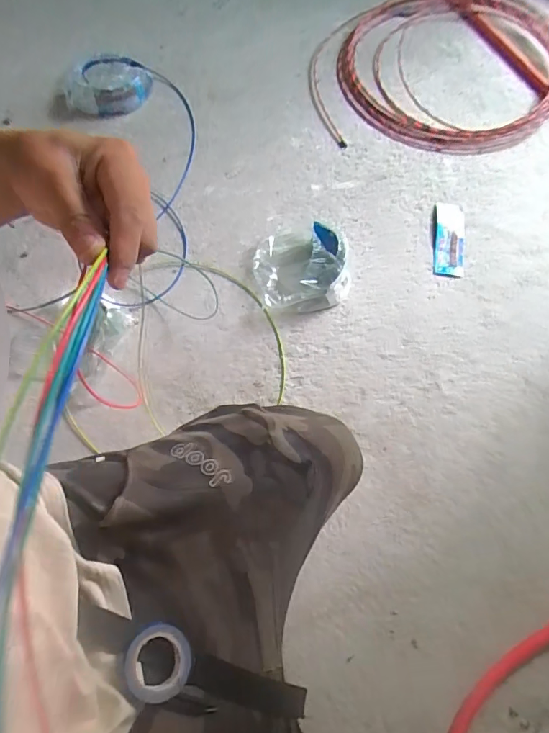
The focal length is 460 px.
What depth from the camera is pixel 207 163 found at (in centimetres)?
106.4

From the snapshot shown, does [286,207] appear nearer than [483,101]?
Yes

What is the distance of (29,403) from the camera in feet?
2.762

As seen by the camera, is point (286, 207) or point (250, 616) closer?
point (250, 616)

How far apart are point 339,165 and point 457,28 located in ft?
1.821

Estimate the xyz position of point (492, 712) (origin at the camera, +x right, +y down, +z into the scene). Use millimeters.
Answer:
(325, 515, 667)

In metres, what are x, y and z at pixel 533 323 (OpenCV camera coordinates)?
(0.516, -0.085, 0.922)

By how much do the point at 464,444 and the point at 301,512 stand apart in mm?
446

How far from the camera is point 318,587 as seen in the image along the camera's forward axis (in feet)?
2.423

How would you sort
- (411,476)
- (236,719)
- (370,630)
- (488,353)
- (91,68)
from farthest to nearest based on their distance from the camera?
(91,68)
(488,353)
(411,476)
(370,630)
(236,719)

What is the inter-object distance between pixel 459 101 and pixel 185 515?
4.041ft

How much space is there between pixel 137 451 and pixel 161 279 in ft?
1.753

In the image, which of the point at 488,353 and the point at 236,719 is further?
the point at 488,353

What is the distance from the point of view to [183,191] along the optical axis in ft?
3.486

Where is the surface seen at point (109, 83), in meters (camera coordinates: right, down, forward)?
(-0.414, -0.706, 1.183)

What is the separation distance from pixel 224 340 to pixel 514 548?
2.079ft

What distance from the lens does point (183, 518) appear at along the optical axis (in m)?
0.479

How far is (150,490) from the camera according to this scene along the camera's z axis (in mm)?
478

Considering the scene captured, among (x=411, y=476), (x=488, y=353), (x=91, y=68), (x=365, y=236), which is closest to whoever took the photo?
(x=411, y=476)

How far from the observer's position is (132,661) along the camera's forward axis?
17.22 inches

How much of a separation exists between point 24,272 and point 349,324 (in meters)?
0.686

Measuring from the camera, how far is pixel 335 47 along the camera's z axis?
1286mm

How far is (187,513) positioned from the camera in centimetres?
48.0
